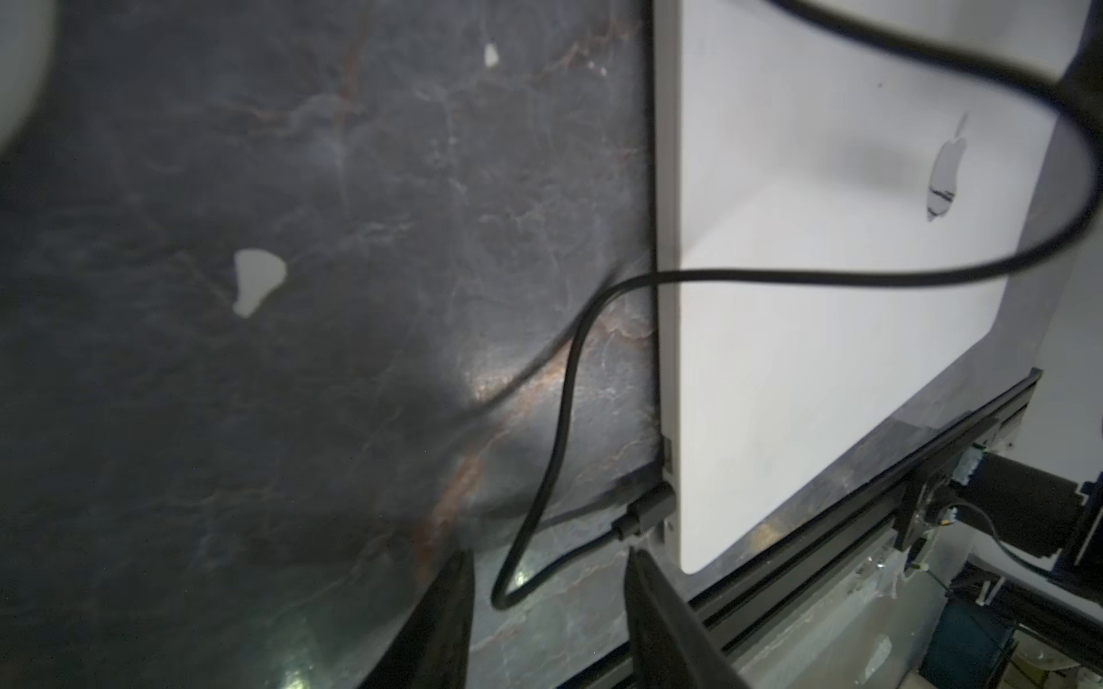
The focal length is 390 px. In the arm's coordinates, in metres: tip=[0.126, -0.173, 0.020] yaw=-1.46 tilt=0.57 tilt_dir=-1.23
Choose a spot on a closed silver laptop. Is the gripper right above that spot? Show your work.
Closed silver laptop: pixel (836, 309)
Going straight down, the gripper lands at: (521, 529)
Offset right in the picture: about 0.121 m
Offset up in the picture: about 0.045 m
Picture right, in the arm's axes = (cos(yaw), sin(yaw)) = (cos(-1.46), sin(-1.46)) = (0.111, -0.994)
Picture up, in the arm's axes = (-sin(yaw), cos(yaw)) = (0.994, 0.111)
Move = offset right * picture right + offset up * picture up = 0.121 * (0.111, -0.994) + 0.045 * (0.994, 0.111) = (0.058, -0.115) m
Goal = tip + move = (0.126, -0.173) + (0.058, -0.115) = (0.184, -0.288) m
Distance to move = sqrt(0.058^2 + (-0.115)^2) = 0.129 m
Lined up (within 0.02 m)? 0.129 >= 0.02, so no
